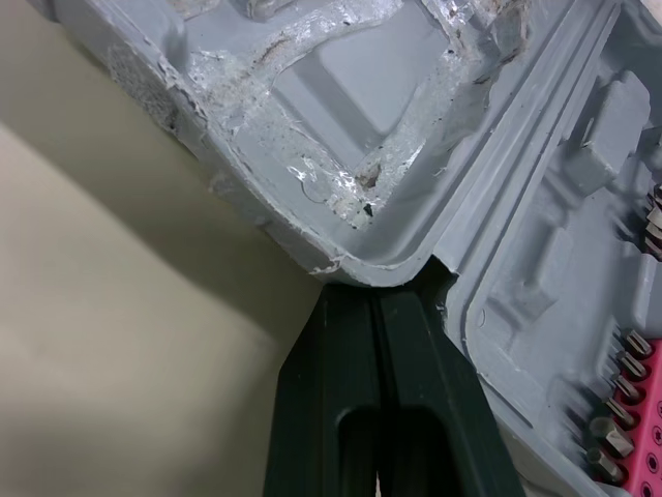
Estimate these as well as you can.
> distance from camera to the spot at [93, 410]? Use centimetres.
7.5 cm from the camera.
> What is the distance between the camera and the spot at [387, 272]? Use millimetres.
That's 76 mm.
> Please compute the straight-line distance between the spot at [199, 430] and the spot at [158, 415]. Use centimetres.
Roughly 0.8 cm in a straight line.
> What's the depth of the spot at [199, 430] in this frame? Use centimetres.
I'd estimate 8.0 cm.
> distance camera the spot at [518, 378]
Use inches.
I'd say 3.4 in.
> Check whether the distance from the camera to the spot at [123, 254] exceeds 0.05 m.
yes
